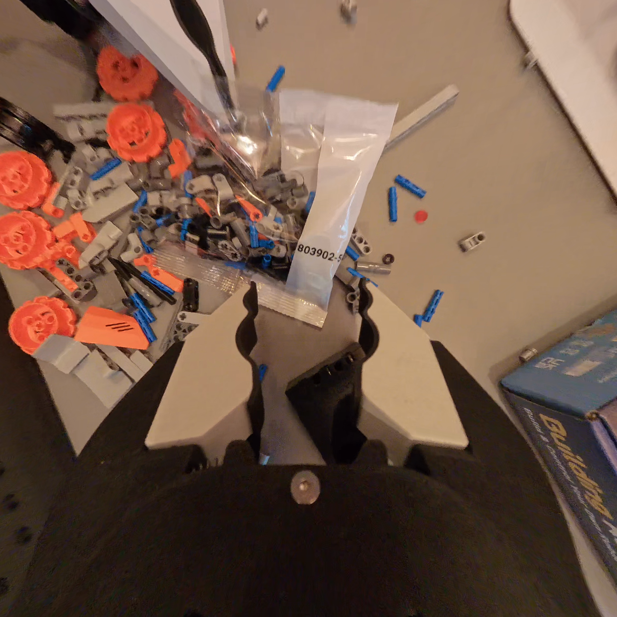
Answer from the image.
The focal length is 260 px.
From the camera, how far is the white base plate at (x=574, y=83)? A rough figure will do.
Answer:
approximately 7 inches
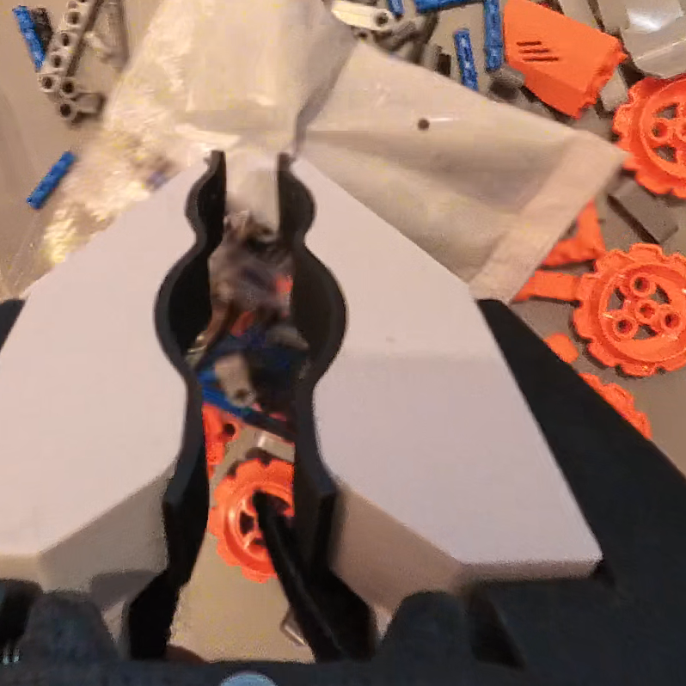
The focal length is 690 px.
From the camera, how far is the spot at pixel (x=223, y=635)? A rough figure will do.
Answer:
approximately 10 inches
